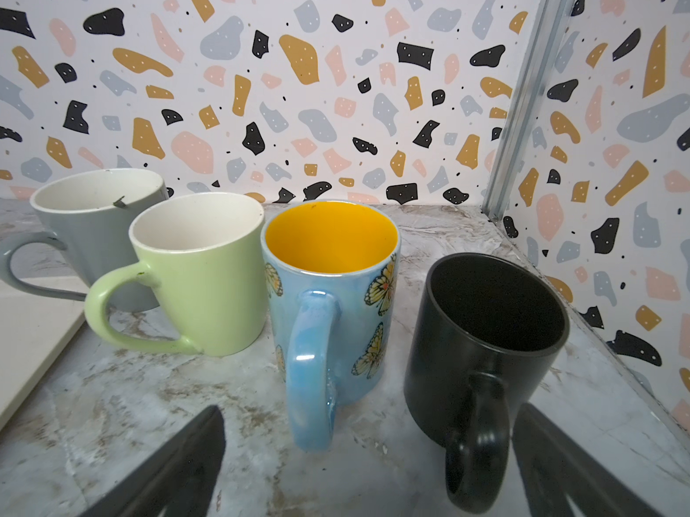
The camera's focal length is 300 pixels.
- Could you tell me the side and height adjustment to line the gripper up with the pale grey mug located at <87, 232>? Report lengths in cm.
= 20.0 to the left, 0.7 up
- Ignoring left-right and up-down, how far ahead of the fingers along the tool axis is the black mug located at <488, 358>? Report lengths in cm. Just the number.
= 4.5
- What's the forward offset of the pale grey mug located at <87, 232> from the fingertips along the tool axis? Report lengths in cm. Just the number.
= 12.7
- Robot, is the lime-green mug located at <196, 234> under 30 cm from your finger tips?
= Yes
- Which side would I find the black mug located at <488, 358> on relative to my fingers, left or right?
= right
